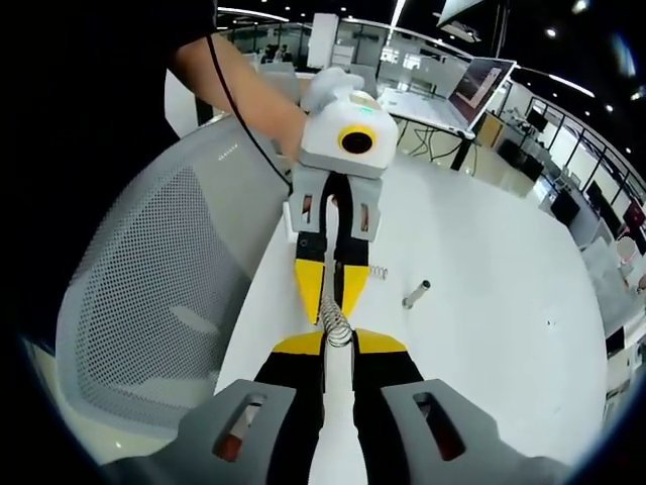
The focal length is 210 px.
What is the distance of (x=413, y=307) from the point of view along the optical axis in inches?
10.52

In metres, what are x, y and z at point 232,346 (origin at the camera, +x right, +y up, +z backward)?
(-0.114, -0.124, -0.204)

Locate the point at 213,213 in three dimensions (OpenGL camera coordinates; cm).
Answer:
(-15.1, 3.1, -24.0)

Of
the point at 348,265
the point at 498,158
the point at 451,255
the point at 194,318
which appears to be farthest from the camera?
the point at 498,158

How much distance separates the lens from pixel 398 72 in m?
3.73

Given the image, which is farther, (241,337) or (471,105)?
(471,105)

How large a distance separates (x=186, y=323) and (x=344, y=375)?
18.9 cm

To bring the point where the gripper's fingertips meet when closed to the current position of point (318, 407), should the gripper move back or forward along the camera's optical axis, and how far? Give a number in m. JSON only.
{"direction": "back", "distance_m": 0.075}

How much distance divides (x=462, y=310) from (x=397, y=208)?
224mm

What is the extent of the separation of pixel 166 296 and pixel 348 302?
190 millimetres

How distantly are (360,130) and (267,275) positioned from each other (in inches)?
8.58

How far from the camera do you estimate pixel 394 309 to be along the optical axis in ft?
0.86

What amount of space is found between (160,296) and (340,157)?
0.22m

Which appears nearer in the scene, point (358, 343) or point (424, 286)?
point (358, 343)

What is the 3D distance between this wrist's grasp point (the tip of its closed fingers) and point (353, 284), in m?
0.06

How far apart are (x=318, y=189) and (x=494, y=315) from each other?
0.34 meters

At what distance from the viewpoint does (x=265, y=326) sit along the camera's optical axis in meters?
0.23

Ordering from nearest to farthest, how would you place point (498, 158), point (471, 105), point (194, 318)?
point (194, 318), point (471, 105), point (498, 158)

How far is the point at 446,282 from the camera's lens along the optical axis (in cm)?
30.1

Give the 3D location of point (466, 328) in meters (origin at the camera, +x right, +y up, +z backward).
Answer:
(0.199, -0.134, -0.250)

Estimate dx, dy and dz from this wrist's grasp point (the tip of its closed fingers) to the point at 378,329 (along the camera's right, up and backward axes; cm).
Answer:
(5.2, -5.1, -11.7)

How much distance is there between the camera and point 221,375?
0.18 m

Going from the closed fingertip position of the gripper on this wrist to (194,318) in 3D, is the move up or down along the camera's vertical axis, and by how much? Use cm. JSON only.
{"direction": "down", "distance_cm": 3.3}

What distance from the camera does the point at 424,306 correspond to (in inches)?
10.62

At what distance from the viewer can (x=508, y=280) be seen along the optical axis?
0.32 m

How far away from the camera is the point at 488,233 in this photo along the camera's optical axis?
398mm
